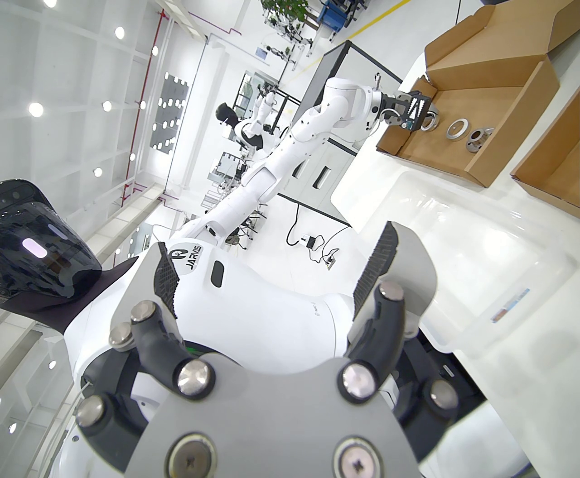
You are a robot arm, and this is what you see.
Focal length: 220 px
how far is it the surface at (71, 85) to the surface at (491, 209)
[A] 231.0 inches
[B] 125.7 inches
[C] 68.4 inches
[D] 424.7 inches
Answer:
[A] 231.0 inches
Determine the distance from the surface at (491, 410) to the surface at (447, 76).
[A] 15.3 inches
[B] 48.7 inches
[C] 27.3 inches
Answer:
[C] 27.3 inches
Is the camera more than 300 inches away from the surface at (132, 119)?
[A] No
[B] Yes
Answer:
[A] No
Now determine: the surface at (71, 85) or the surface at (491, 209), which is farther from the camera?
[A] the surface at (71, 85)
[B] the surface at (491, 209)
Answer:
[A] the surface at (71, 85)
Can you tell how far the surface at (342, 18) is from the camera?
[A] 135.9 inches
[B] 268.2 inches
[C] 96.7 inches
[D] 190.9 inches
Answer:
[A] 135.9 inches
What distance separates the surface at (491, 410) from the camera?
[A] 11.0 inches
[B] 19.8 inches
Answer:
[A] 11.0 inches
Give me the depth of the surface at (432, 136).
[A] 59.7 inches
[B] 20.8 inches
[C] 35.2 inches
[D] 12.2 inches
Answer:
[B] 20.8 inches
